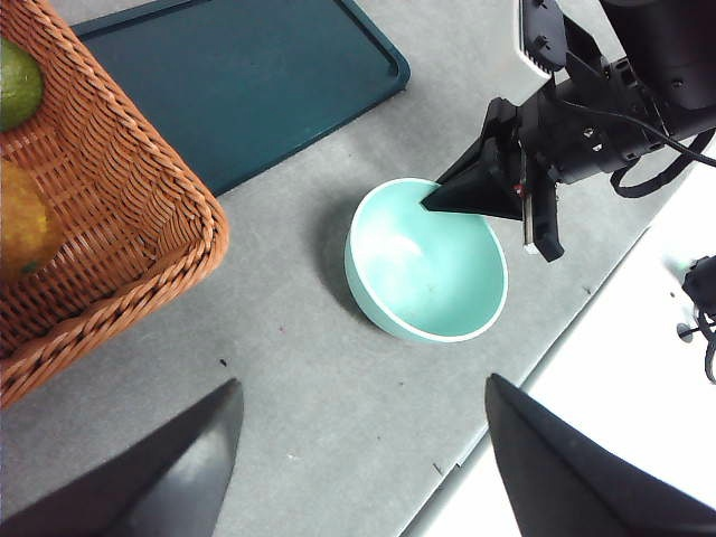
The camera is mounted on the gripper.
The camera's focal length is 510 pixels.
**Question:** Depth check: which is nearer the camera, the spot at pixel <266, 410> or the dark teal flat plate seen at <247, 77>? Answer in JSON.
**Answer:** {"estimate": "spot at pixel <266, 410>"}

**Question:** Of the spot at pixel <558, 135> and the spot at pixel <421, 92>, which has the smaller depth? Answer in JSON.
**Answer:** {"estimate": "spot at pixel <558, 135>"}

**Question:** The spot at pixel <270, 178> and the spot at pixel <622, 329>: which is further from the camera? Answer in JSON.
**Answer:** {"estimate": "spot at pixel <622, 329>"}

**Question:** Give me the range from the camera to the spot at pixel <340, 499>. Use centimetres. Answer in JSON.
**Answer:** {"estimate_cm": 31}

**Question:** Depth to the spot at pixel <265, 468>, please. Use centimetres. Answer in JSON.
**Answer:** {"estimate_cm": 31}

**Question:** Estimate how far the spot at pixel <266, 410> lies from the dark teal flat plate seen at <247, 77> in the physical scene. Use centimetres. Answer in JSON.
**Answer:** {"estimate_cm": 26}

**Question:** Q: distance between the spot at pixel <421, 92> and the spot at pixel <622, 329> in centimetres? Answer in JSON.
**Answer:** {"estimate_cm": 28}

